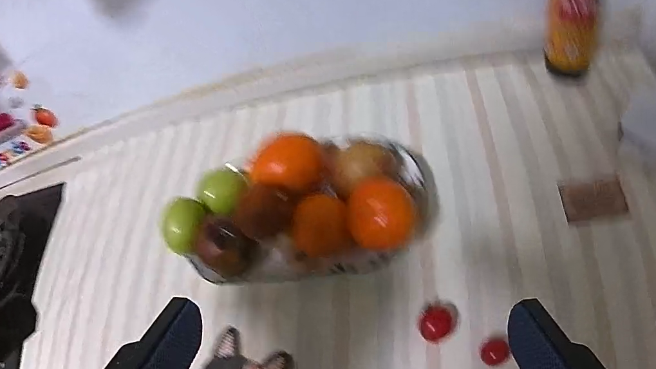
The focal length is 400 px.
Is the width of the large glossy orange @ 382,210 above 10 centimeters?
no
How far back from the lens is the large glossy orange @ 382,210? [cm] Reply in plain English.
In this image, the depth of the large glossy orange @ 382,210 is roughly 33.8 centimeters.
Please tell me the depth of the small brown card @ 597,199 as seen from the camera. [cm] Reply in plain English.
The estimated depth of the small brown card @ 597,199 from the camera is 36.2 centimeters.
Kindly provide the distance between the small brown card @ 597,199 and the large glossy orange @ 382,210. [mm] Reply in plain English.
Measured point to point, the small brown card @ 597,199 and the large glossy orange @ 382,210 are 232 millimeters apart.
